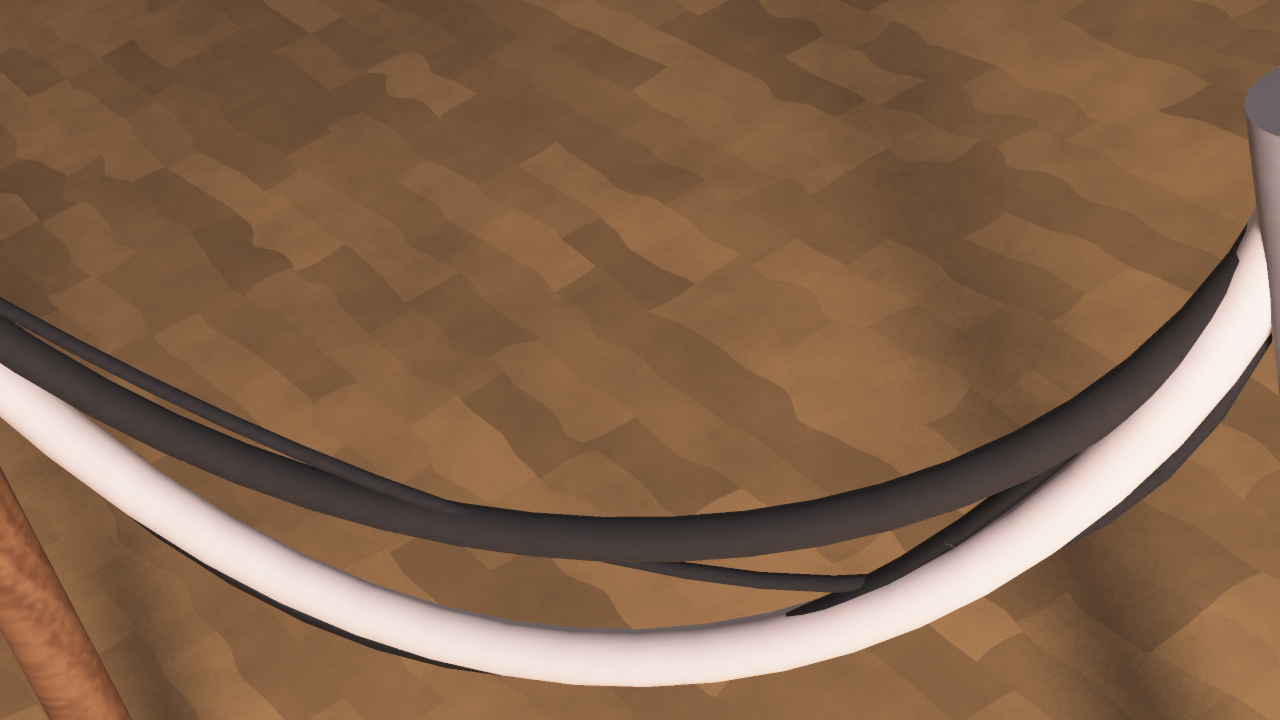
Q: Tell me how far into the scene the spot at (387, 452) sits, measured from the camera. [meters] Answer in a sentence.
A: The distance from the camera to the spot at (387, 452) is 1.011 m.
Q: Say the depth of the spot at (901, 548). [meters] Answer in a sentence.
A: The spot at (901, 548) appears at a camera distance of 0.879 m.
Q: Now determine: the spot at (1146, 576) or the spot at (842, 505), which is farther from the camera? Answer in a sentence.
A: Comparing the spot at (842, 505) and the spot at (1146, 576), the more distant object is the spot at (1146, 576).
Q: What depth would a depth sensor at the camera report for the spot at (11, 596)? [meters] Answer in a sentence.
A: The depth of the spot at (11, 596) is 0.555 m.
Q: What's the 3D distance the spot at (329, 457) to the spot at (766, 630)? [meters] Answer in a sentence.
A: Measured point to point, the spot at (329, 457) and the spot at (766, 630) are 0.098 m apart.
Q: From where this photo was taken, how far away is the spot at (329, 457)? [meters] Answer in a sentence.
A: The distance between the lens and the spot at (329, 457) is 0.495 m.
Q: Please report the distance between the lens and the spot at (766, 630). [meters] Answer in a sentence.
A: In this image, the depth of the spot at (766, 630) is roughly 0.476 m.
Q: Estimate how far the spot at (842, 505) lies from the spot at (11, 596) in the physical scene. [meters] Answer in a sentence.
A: Measured point to point, the spot at (11, 596) and the spot at (842, 505) are 0.216 m apart.
